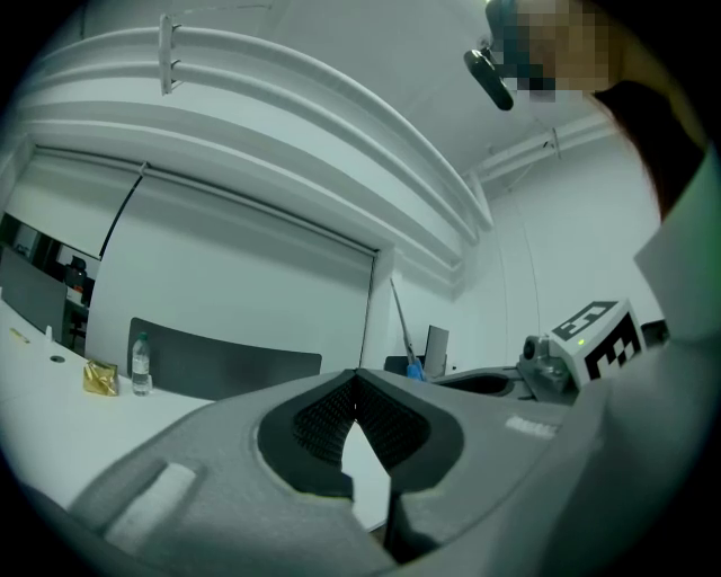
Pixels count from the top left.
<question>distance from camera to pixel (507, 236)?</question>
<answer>60.2 inches</answer>
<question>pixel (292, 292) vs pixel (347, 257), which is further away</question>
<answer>pixel (347, 257)</answer>
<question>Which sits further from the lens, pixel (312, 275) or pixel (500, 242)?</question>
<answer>pixel (500, 242)</answer>
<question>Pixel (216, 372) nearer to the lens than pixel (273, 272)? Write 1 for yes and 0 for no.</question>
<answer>1</answer>
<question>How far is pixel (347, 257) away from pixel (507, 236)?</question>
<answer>71.9 inches</answer>
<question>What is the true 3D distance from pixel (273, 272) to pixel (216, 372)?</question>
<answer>24.0 inches</answer>
